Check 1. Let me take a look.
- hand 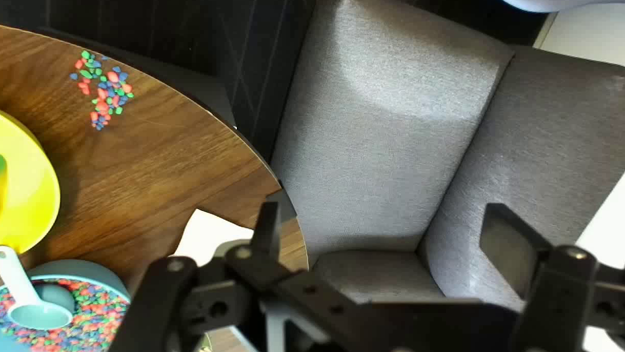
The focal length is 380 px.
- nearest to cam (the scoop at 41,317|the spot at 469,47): The scoop at 41,317
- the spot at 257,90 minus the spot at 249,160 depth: 861 mm
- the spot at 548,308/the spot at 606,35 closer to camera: The spot at 548,308
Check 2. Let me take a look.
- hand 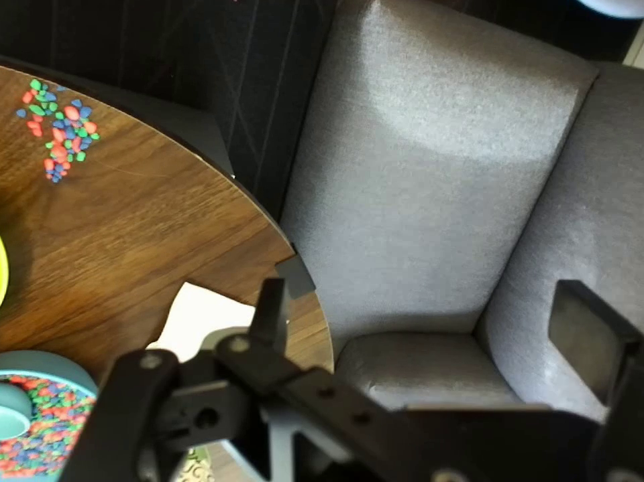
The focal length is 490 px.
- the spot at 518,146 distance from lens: 1245 mm
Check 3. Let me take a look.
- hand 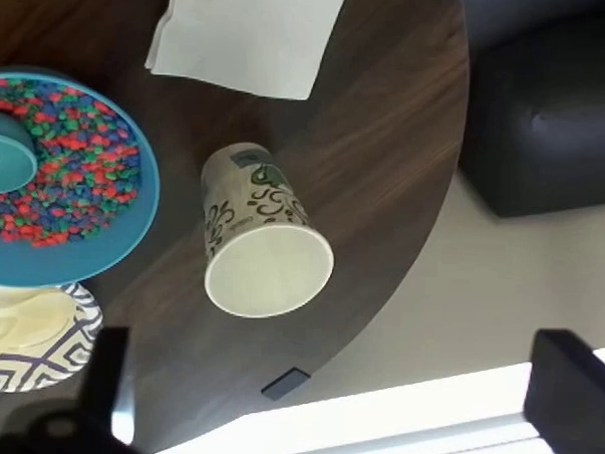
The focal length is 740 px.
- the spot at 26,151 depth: 447 mm
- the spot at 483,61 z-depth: 1410 mm
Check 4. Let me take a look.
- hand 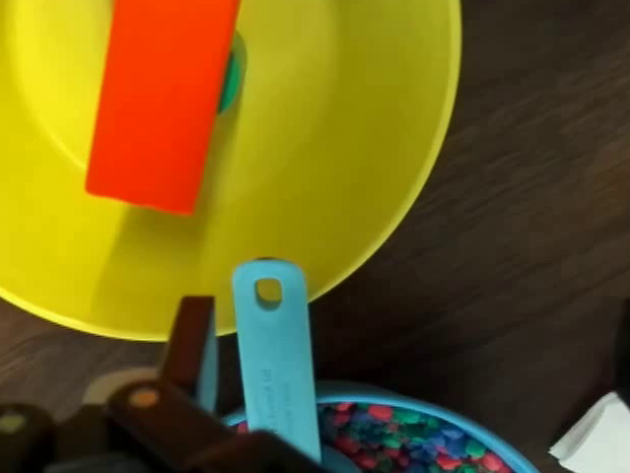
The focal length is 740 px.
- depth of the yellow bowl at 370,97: 252 mm
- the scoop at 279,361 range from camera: 226 mm
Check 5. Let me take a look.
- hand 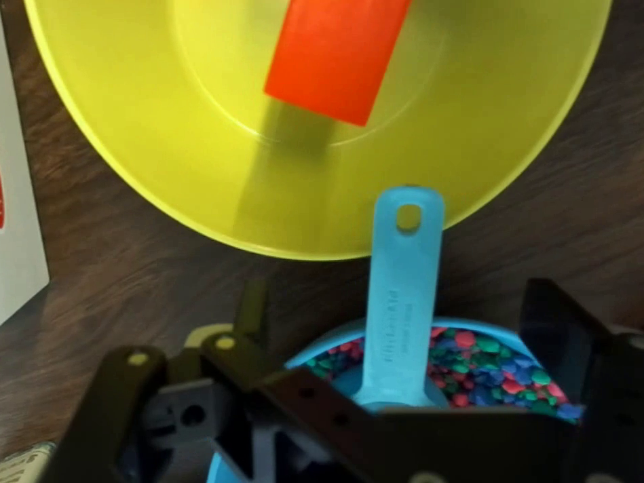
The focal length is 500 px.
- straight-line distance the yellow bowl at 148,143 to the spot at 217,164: 29 mm
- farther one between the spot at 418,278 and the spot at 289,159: The spot at 289,159
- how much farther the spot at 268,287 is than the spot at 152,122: 69 mm
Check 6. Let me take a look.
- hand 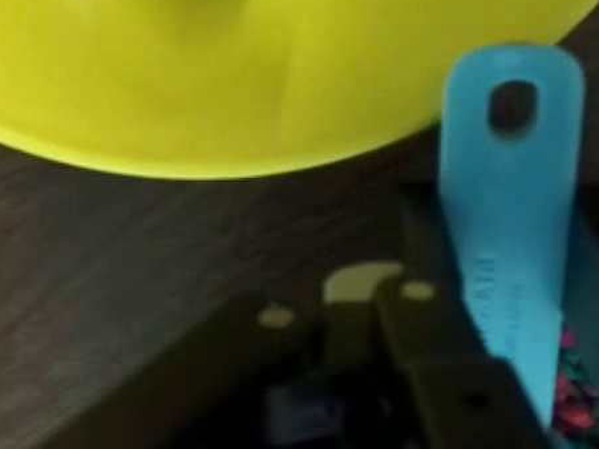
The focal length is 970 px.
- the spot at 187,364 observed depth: 112 mm
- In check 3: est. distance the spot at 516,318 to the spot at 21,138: 1104 mm
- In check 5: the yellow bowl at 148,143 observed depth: 173 mm
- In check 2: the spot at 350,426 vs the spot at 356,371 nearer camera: The spot at 350,426
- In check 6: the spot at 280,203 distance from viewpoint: 244 mm
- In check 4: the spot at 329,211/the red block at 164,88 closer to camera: The red block at 164,88
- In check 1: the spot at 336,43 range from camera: 1108 mm
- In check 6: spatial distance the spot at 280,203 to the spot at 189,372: 135 mm
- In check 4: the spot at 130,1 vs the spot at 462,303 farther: The spot at 462,303
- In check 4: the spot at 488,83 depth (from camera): 282 mm
